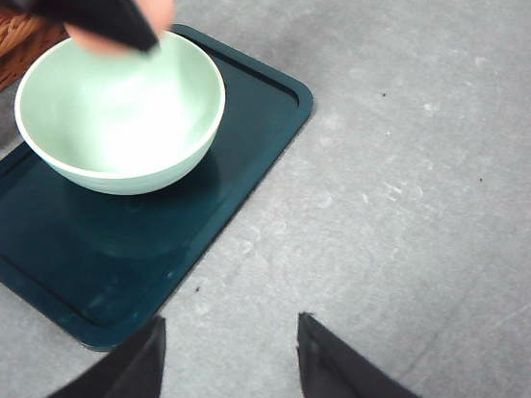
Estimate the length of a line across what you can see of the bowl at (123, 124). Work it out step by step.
Physical size ≈ 12.7 cm
Edge pixels: (16, 122), (223, 108)
Apparent size = sqrt((223 - 16)^2 + (122 - 108)^2) = 207 px
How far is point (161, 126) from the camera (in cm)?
33.5
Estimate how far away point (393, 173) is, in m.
0.342
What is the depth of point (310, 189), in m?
0.331
